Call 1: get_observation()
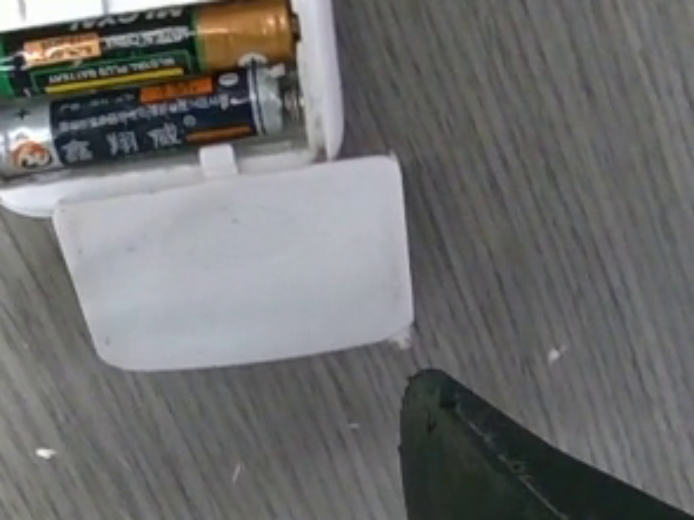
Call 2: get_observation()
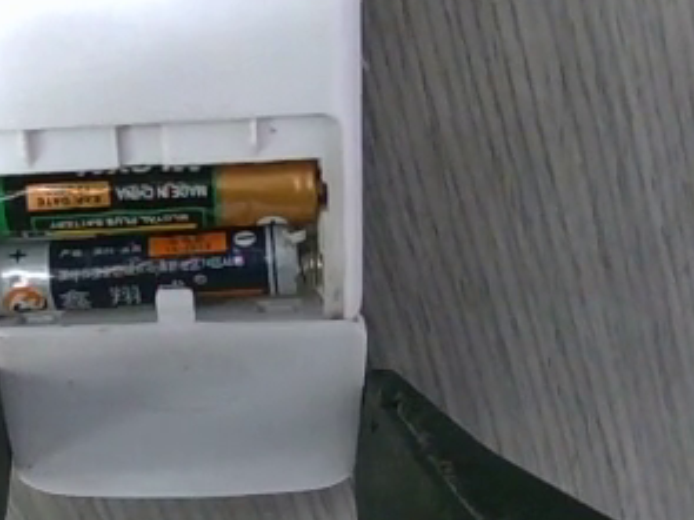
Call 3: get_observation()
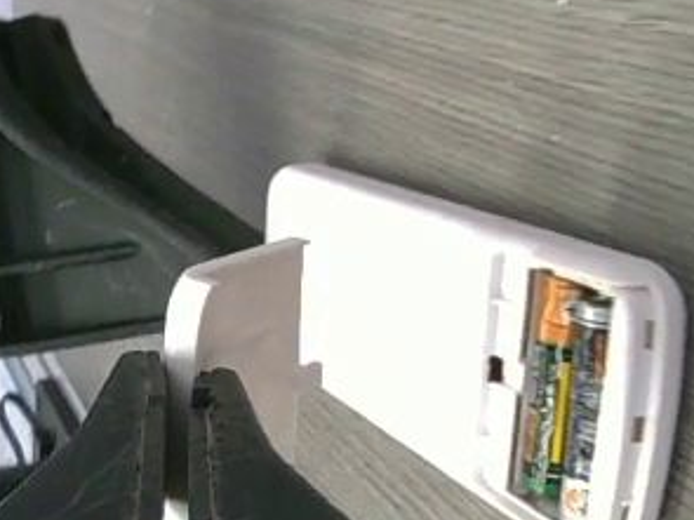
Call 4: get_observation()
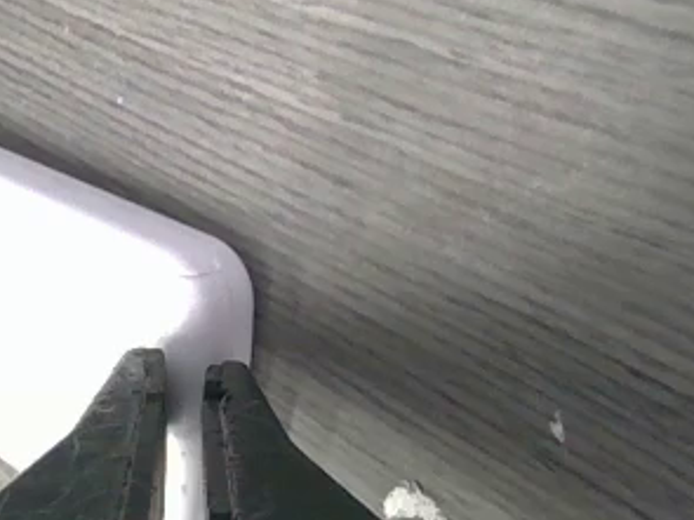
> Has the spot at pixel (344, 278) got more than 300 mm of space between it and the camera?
No.
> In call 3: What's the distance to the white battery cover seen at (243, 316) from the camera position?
146 mm.
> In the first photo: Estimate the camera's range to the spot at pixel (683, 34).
154 mm.
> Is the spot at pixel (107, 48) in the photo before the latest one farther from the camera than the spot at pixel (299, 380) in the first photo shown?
Yes.
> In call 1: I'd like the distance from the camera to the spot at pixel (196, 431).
172 mm.
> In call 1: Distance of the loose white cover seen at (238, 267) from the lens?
148 mm.
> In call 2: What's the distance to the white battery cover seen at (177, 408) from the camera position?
136 mm.
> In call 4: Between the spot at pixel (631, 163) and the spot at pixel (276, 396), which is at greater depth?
The spot at pixel (276, 396).
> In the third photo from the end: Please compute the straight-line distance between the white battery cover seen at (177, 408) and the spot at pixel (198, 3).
54 mm.
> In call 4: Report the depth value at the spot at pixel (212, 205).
158 mm.
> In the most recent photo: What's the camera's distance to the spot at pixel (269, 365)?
156 mm.
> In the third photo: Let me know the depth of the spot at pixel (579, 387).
186 mm.
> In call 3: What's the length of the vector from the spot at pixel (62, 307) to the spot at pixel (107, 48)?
221 mm.
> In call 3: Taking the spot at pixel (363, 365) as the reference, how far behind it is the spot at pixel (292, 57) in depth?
60 mm.
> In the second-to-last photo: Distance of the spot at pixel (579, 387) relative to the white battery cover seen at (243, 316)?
70 mm.
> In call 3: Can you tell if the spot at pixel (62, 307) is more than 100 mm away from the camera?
Yes.
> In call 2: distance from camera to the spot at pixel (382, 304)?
150 mm.
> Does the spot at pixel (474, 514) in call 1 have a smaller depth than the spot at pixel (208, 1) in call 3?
Yes.
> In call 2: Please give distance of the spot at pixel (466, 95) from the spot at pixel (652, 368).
51 mm.
